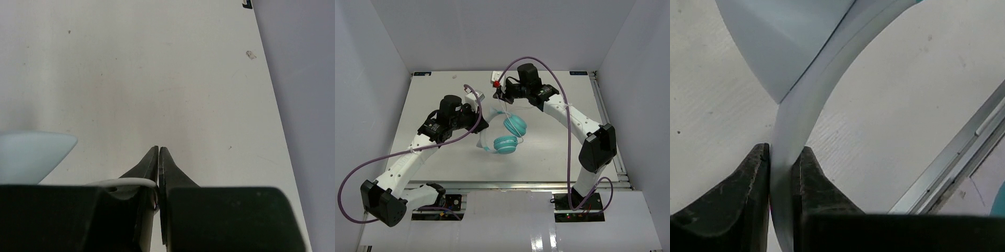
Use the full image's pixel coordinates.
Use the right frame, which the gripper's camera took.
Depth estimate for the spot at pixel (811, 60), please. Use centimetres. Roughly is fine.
11 centimetres
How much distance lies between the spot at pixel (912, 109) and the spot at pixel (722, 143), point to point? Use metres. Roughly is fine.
0.21 metres
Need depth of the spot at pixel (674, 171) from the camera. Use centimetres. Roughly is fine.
32 centimetres
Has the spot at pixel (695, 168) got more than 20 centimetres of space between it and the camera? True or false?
true
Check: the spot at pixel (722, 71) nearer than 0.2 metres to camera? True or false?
false
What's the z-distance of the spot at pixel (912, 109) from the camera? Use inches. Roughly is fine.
17 inches
